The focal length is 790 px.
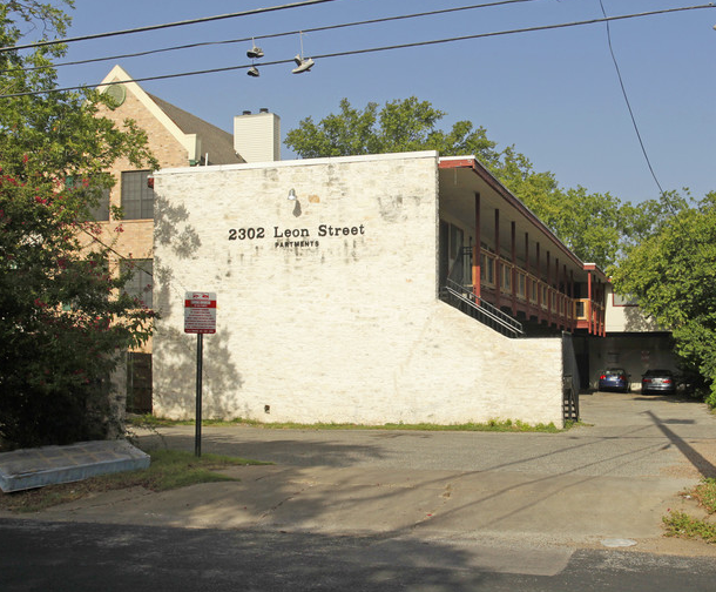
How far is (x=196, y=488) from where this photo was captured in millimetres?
10534

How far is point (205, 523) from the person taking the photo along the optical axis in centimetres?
912

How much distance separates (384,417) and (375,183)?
593cm

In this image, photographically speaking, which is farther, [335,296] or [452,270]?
[452,270]

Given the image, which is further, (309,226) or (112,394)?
(309,226)

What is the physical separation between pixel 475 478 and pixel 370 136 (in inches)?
1693

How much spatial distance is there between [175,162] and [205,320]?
687 inches

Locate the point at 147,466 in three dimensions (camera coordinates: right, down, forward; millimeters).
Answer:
(-3096, 2509, 11604)

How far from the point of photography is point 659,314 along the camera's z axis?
115ft

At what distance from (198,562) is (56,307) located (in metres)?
6.00

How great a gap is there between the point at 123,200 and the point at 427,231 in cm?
1324

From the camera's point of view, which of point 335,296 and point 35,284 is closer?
point 35,284

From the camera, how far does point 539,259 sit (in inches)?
1454

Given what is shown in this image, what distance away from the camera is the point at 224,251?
70.3 feet

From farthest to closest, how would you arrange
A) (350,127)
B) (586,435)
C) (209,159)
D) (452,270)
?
(350,127) > (209,159) > (452,270) > (586,435)

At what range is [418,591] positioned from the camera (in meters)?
6.16

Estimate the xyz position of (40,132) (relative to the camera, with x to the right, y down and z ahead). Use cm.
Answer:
(-852, -439, 2114)

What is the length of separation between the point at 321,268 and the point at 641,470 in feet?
34.9

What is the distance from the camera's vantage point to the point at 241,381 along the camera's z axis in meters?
20.9

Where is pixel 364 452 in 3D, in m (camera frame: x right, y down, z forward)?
(0.12, 2.80, 14.08)

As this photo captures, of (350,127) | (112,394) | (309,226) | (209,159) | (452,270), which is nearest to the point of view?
(112,394)

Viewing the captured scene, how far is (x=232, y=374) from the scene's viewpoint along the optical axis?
21002mm

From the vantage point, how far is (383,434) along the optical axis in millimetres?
17819
